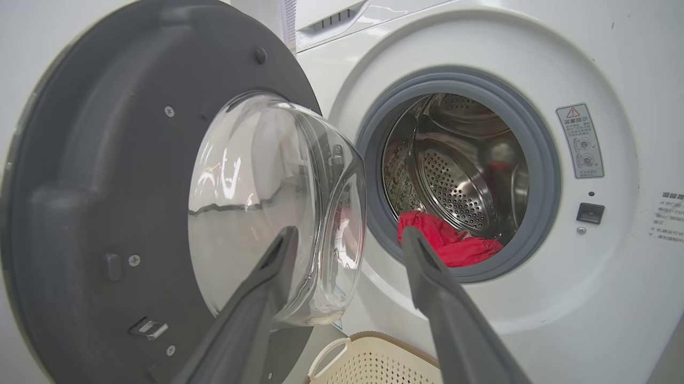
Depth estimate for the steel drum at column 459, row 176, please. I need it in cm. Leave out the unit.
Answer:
73.6
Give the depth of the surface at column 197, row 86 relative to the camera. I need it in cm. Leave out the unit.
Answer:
19.8
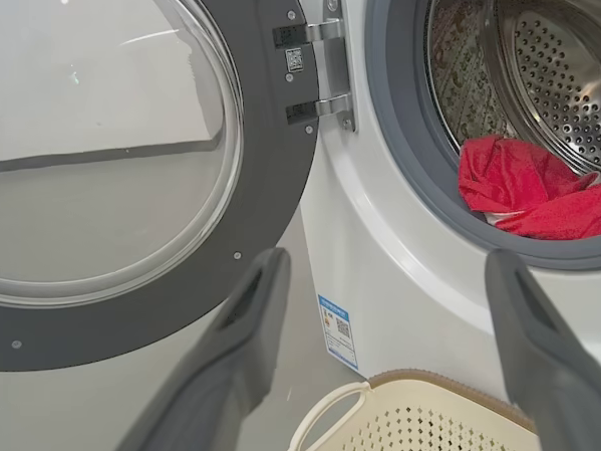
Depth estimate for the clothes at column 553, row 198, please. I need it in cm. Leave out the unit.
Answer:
43.4
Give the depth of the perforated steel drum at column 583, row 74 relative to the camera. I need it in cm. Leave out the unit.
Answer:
64.2
